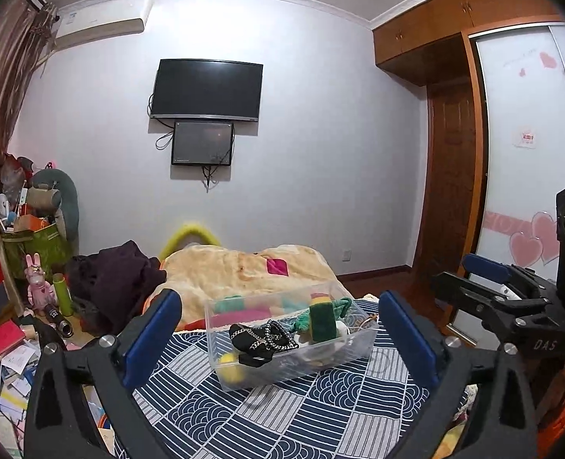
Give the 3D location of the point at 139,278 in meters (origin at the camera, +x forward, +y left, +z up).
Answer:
(0.671, 0.469, -0.164)

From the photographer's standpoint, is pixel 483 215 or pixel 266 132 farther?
pixel 266 132

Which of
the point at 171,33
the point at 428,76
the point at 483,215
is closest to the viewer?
the point at 483,215

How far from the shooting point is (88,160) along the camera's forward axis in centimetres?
120.0

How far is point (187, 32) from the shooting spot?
119.0 cm

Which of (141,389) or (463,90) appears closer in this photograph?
(141,389)

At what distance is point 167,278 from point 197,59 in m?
1.409

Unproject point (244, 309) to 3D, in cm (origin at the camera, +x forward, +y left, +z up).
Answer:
(43.4, 7.2, -15.2)

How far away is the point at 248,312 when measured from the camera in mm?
439

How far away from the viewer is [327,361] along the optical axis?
32.8 cm

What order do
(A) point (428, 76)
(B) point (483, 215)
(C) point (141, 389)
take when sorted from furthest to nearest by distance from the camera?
1. (A) point (428, 76)
2. (B) point (483, 215)
3. (C) point (141, 389)

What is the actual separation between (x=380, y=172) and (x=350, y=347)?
1971 millimetres

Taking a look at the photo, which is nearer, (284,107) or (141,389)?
(141,389)

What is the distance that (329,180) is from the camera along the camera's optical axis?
6.055 ft

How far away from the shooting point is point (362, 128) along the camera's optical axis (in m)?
1.831

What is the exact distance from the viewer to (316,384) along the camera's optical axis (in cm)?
30.7

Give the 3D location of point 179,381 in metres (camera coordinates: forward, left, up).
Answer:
(0.294, 0.162, -0.242)

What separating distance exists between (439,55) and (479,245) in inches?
59.23

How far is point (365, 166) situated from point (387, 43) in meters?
1.232

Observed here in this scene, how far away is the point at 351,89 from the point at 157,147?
1.599 meters

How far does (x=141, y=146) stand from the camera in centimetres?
132.8

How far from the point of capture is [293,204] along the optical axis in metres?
1.796

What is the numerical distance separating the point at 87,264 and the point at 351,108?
2.063 m
